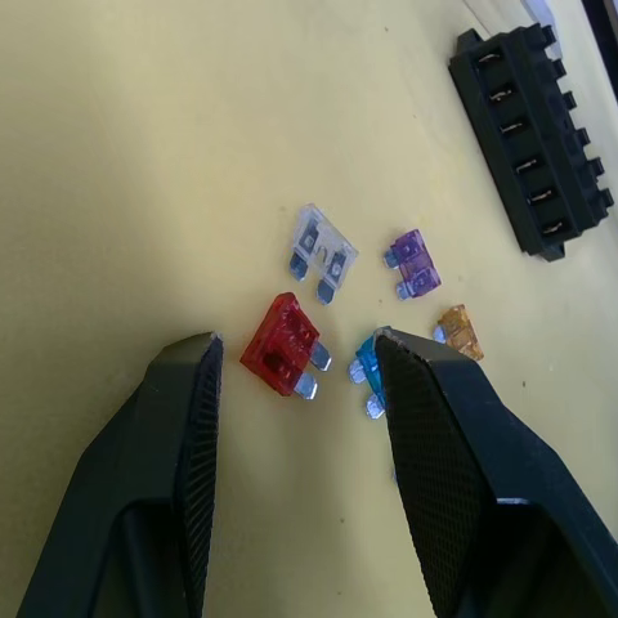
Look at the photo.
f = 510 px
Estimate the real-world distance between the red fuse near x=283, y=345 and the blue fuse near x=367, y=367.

~2.9 centimeters

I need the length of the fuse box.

~9.5 centimeters

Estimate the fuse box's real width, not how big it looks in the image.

~4.3 centimeters

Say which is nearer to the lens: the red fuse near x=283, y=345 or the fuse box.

The red fuse

